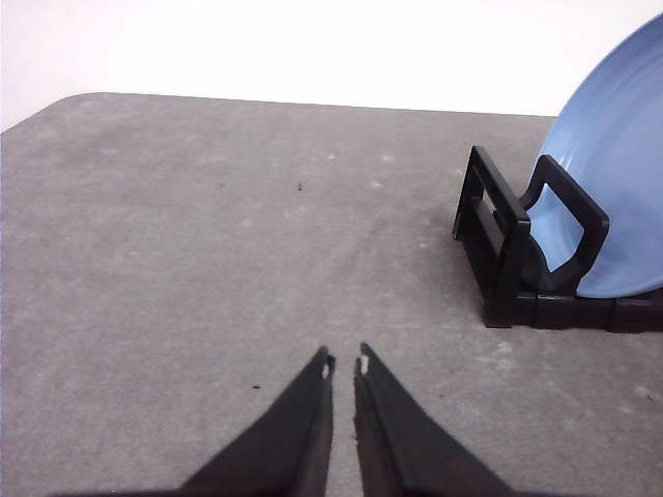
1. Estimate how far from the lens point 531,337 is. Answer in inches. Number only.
12
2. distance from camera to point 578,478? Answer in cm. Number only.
22
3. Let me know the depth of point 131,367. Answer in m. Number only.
0.26
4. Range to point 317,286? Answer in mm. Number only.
333
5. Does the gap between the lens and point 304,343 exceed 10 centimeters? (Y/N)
Y.
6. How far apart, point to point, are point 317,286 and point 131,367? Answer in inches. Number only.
5
